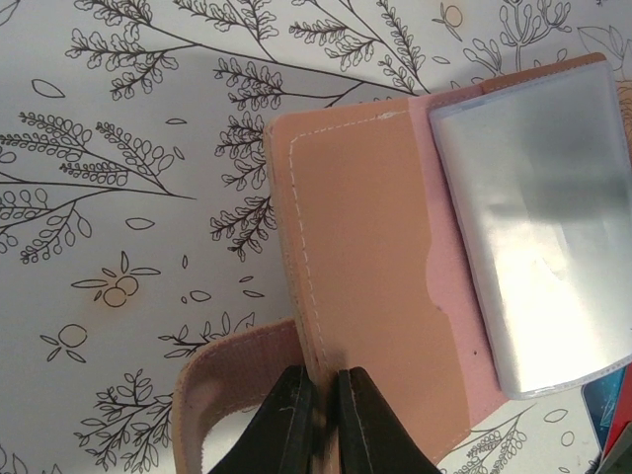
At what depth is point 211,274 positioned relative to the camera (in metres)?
0.113

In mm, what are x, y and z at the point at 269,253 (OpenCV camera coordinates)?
(-13, 4, 118)

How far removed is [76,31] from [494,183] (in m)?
0.115

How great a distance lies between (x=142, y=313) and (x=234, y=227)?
1.24 inches

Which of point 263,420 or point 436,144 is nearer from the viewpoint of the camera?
point 263,420

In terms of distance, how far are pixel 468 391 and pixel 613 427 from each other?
82 mm

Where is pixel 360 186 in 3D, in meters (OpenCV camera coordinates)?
(0.012, -0.013, 0.110)

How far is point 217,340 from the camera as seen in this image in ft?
0.335

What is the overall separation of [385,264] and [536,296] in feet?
0.166

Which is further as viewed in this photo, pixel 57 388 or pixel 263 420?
pixel 57 388

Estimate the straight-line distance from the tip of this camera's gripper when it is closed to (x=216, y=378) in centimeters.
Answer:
2.6

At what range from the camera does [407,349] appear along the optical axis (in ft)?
0.376

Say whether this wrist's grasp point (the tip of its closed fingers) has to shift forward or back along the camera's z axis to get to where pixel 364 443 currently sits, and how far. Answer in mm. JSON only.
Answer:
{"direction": "back", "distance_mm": 34}

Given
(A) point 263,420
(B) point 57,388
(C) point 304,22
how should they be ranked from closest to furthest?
(A) point 263,420
(B) point 57,388
(C) point 304,22

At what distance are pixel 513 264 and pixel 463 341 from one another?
27 mm

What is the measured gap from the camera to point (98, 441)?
104 millimetres

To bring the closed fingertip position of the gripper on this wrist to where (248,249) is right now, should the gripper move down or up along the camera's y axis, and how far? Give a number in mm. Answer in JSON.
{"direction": "up", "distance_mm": 31}

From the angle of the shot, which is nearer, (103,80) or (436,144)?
(103,80)

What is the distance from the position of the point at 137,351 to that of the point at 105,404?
15 mm

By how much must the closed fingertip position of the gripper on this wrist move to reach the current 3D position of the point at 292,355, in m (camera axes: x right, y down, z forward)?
(-0.008, -0.005, 0.011)

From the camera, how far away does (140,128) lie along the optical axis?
0.349ft

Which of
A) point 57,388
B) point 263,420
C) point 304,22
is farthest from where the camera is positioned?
point 304,22

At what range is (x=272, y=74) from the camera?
0.118 meters

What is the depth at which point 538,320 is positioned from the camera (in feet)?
0.416

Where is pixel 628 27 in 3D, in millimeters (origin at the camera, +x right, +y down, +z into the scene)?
(124, -83, 166)

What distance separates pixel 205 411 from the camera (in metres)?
0.099

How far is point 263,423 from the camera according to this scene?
0.067 m
